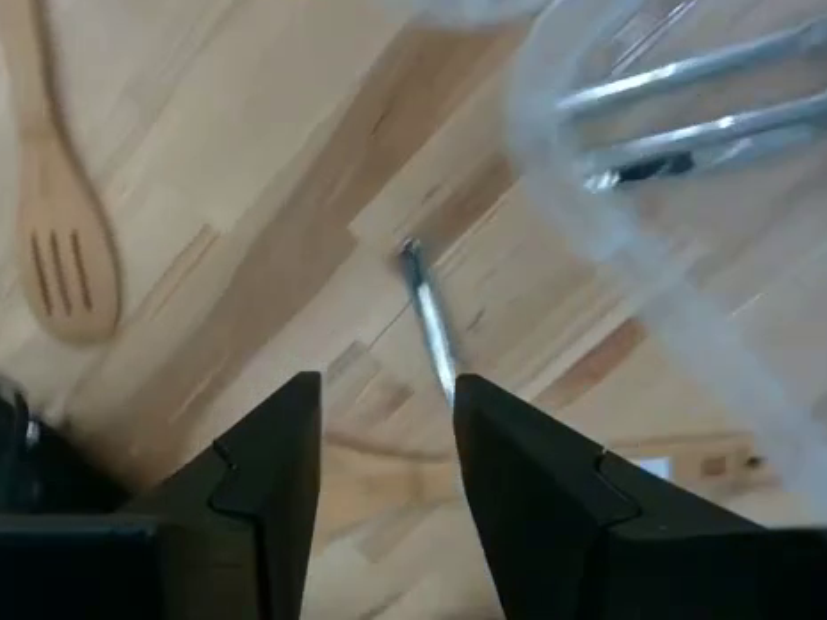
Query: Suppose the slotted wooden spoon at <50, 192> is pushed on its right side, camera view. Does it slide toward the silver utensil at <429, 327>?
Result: no
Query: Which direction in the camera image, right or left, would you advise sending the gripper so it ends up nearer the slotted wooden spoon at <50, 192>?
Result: left
